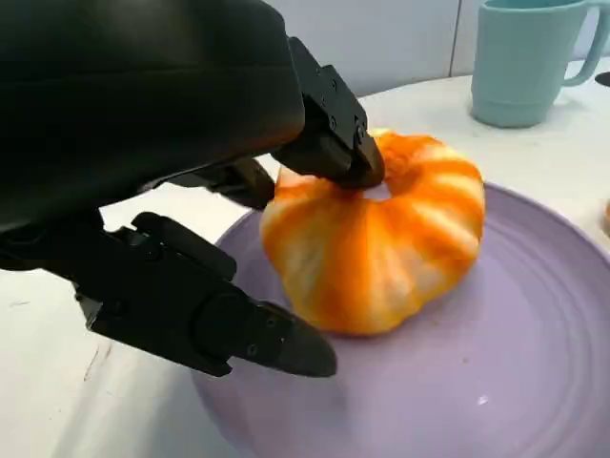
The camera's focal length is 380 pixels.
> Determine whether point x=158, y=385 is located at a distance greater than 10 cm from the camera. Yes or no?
Yes
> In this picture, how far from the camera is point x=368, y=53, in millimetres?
That's 456 mm.
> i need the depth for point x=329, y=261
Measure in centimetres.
Maybe 16.2 cm.
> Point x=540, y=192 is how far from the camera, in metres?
0.274 m from the camera.
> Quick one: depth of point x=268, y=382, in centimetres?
17.8 cm from the camera.
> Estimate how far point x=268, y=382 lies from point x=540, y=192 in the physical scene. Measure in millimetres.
Straight line: 235 mm.
